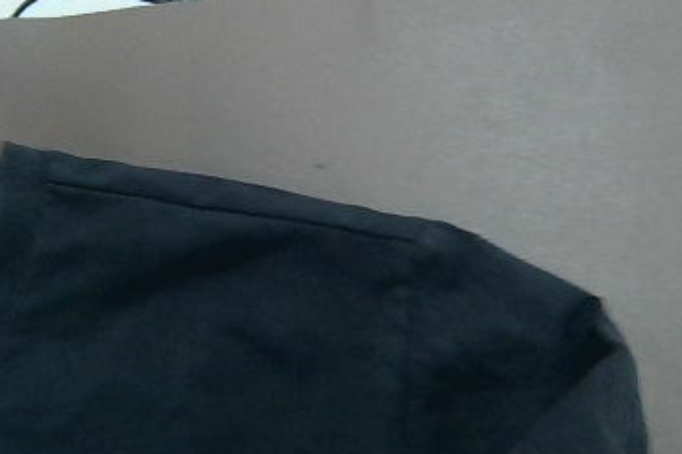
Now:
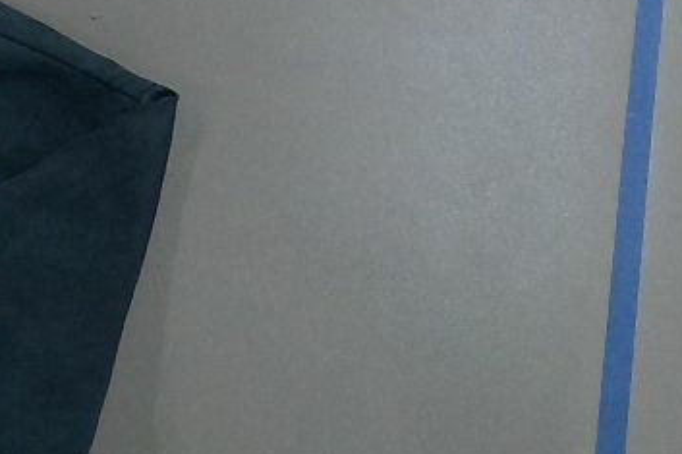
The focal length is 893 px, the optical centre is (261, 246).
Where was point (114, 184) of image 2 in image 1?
[424, 346]
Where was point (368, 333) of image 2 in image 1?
out of view
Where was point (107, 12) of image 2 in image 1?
[334, 155]
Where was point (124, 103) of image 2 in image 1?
[400, 249]
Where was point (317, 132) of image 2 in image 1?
[633, 222]
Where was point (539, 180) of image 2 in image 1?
out of view
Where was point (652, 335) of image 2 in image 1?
out of view
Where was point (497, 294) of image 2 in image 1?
out of view
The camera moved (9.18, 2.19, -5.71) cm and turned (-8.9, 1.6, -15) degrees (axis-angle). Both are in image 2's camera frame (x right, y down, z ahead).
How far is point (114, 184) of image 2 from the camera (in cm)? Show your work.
Same point in image 1: (424, 346)
Lens distortion: small
Corrected for the turn = (424, 346) rotated by (8.9, -1.6, 15) degrees = (384, 243)
Disparity in x = 384 - 114 = 270 px
Pixels from centre = 384 - 261 = 123 px
Depth = (focal length * move right - pixels from centre * move ahead) / disparity = (893 * 9.18 - 123 * (-5.71)) / 270 = (8197.74 - (-702.33)) / 270 = 8900.07 / 270 = 33.0 cm
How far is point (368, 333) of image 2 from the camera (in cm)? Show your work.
Same point in image 1: out of view, so can't triangulate
Depth by eye ≈ 31.6 cm
